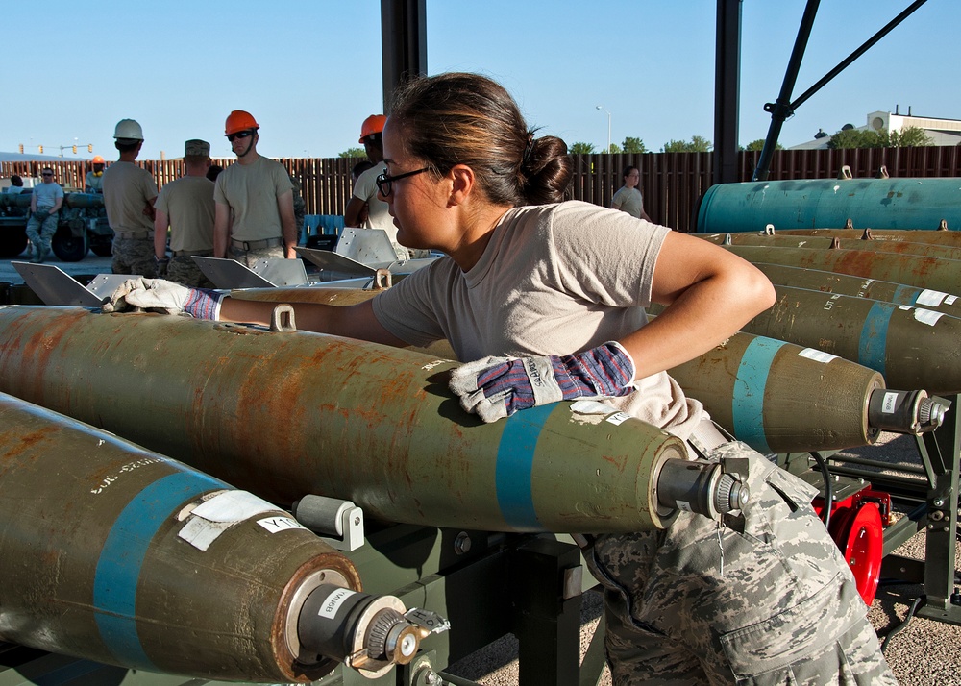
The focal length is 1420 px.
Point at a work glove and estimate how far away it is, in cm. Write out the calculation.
Location: (542, 379)
Edges: (454, 391), (632, 368)
Apparent size = √((632 - 454)² + (391 - 368)²) = 179 px
True size ≈ 24.3 cm
Distance from the camera = focal length × true size / apparent size = 1420 × 24.3 / 179 = 192.8 cm
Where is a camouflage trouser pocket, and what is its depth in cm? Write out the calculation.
Location: (797, 640)
Edges: (731, 671), (862, 605)
Apparent size = √((862 - 731)² + (671 - 605)²) = 147 px
True size ≈ 19.8 cm
Distance from the camera = focal length × true size / apparent size = 1420 × 19.8 / 147 = 191.3 cm
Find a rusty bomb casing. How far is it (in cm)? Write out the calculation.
Location: (730, 384)
Edges: (231, 293), (865, 413)
Apparent size = √((865 - 231)² + (413 - 293)²) = 645 px
True size ≈ 117.1 cm
Distance from the camera = focal length × true size / apparent size = 1420 × 117.1 / 645 = 257.8 cm
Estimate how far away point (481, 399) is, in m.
1.903
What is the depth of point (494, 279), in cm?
207.2
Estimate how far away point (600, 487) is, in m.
1.848
